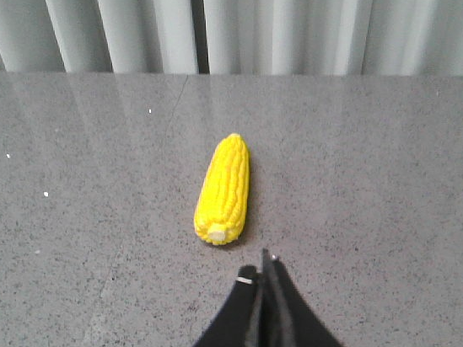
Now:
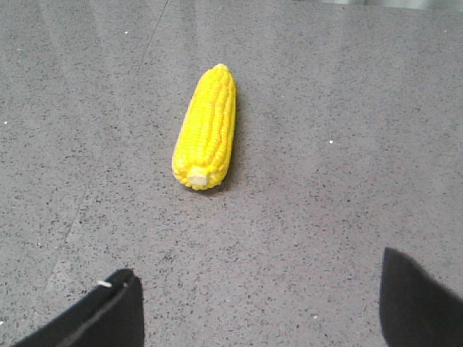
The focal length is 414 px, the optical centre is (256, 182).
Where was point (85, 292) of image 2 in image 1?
[119, 341]
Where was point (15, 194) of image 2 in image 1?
[55, 256]
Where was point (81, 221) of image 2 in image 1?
[113, 278]
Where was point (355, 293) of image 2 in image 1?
[367, 335]
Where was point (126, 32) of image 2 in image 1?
[149, 110]
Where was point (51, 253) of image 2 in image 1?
[88, 308]
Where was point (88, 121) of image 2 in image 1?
[118, 189]
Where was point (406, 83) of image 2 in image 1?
[403, 141]
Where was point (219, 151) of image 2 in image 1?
[236, 209]
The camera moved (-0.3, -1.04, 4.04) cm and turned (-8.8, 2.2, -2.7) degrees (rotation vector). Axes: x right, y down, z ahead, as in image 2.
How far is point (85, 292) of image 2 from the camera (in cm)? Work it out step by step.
Match in image 1: (119, 341)
Lens distortion: small
With the camera's turn undone = (119, 341) rotated by (8.8, -2.2, 2.7) degrees = (102, 267)
Disparity in y = 267 - 292 = -25 px
Pixels from centre = 267 - 182 = 85 px
Depth = (focal length × move down - pixels from centre × move ahead) / disparity = (414 × (-1.04) - 85 × 4.04) / (-25) = (-430.56 - 343.4) / (-25) = -773.96 / (-25) = 31.0 cm
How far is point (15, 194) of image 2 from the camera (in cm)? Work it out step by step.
Match in image 1: (55, 256)
Lens distortion: small
With the camera's turn undone = (55, 256) rotated by (8.8, -2.2, 2.7) degrees = (36, 183)
Disparity in x = 36 - 15 = 21 px
Pixels from centre = 36 - 256 = -220 px
Depth = (focal length × move right - pixels from centre × move ahead) / disparity = (414 × (-0.3) - (-220) × 4.04) / 21 = (-124.2 - (-888.8)) / 21 = 764.6 / 21 = 36.4 cm
